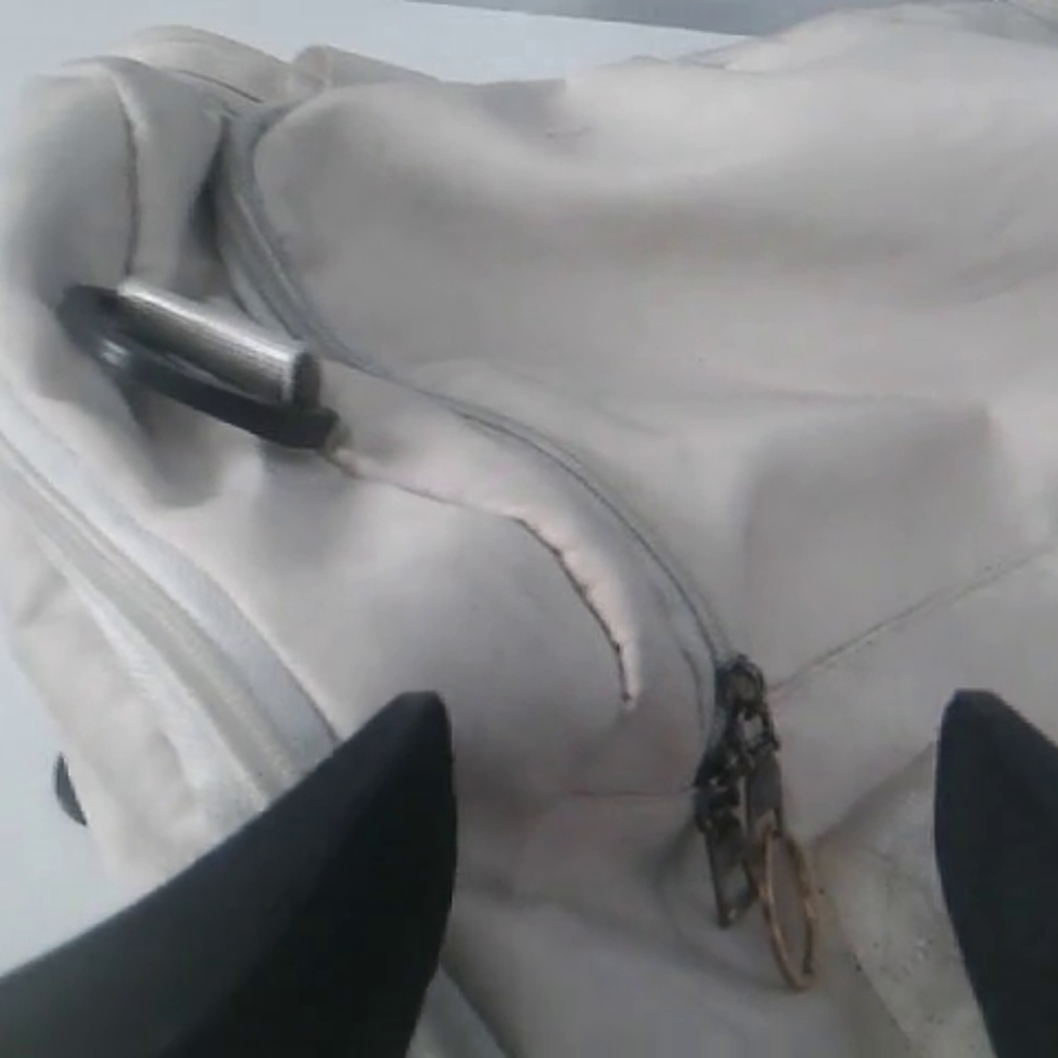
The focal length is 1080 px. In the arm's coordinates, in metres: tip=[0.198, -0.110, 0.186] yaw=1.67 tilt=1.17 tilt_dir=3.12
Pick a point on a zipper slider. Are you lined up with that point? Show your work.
Zipper slider: at (741, 821)
Spot straight below the gripper: (578, 975)
Offset right in the image: about 0.034 m
Offset up in the image: about 0.042 m
Image right, in the arm's axes = (cos(yaw), sin(yaw)) = (cos(1.67), sin(1.67)) = (-0.099, 0.995)
Image up, in the arm's axes = (-sin(yaw), cos(yaw)) = (-0.995, -0.099)
Move = offset right * image right + offset up * image up = 0.034 * (-0.099, 0.995) + 0.042 * (-0.995, -0.099) = (-0.045, 0.030) m
Goal = tip + move = (0.198, -0.110) + (-0.045, 0.030) = (0.153, -0.080) m
Distance to move = sqrt((-0.045)^2 + 0.030^2) = 0.054 m
Lined up (within 0.02 m)? 0.054 >= 0.02, so no
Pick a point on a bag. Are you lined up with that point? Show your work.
Bag: at (854, 364)
Spot straight below the gripper: (578, 975)
Offset right in the image: about 0.072 m
Offset up in the image: about 0.185 m
Image right, in the arm's axes = (cos(yaw), sin(yaw)) = (cos(1.67), sin(1.67)) = (-0.099, 0.995)
Image up, in the arm's axes = (-sin(yaw), cos(yaw)) = (-0.995, -0.099)
Move = offset right * image right + offset up * image up = 0.072 * (-0.099, 0.995) + 0.185 * (-0.995, -0.099) = (-0.191, 0.053) m
Goal = tip + move = (0.198, -0.110) + (-0.191, 0.053) = (0.007, -0.057) m
Distance to move = sqrt((-0.191)^2 + 0.053^2) = 0.198 m
Lined up (within 0.02 m)? 0.198 >= 0.02, so no
